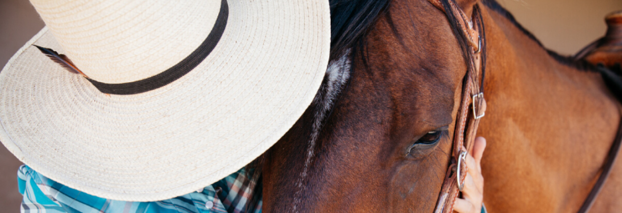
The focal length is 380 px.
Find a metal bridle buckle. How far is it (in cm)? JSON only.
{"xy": [458, 169], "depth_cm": 44.6}
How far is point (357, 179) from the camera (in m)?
0.381
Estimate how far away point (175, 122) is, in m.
0.337
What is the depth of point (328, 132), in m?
0.384
